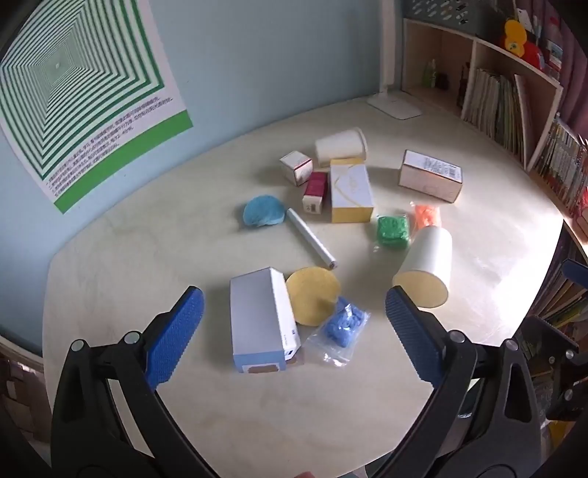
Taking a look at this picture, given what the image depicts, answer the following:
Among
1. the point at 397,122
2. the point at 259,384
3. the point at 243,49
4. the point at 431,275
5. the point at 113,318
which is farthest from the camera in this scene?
the point at 397,122

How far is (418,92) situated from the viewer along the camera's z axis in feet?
2.007

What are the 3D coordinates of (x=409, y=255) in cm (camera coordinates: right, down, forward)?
(13.5, 3.0, 24.2)

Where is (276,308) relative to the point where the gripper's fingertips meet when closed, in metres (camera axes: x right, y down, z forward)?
(-0.019, 0.051, 0.105)

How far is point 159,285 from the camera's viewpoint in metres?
0.320

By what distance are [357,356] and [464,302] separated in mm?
165

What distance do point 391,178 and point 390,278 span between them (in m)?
0.195

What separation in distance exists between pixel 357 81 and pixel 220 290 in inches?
26.73

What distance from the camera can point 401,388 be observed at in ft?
0.633

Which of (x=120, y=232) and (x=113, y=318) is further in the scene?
(x=120, y=232)

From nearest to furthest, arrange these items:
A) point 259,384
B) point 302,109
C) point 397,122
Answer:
point 259,384 < point 397,122 < point 302,109

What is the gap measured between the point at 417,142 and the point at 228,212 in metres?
0.437

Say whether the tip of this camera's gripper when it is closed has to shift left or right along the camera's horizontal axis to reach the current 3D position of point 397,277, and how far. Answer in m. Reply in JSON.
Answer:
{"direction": "right", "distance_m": 0.116}

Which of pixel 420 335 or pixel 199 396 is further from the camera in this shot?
pixel 199 396

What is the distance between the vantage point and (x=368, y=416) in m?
0.181

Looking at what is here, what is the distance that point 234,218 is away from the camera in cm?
37.9

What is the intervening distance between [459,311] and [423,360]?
0.803 ft

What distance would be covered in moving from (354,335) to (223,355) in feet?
0.540

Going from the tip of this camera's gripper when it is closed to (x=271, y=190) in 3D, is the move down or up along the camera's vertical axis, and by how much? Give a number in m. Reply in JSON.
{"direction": "up", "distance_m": 0.106}

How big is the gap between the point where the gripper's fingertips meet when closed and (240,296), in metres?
0.148

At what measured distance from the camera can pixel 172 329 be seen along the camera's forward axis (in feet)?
0.248

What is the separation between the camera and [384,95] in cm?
55.6

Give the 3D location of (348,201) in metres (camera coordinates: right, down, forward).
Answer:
(0.076, -0.040, 0.318)

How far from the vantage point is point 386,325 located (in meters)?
0.242

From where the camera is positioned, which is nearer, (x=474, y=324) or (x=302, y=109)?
(x=474, y=324)

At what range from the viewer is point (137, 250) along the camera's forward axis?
1.220 feet

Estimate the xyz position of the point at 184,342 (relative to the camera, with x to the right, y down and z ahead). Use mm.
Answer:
(-49, 50, 83)
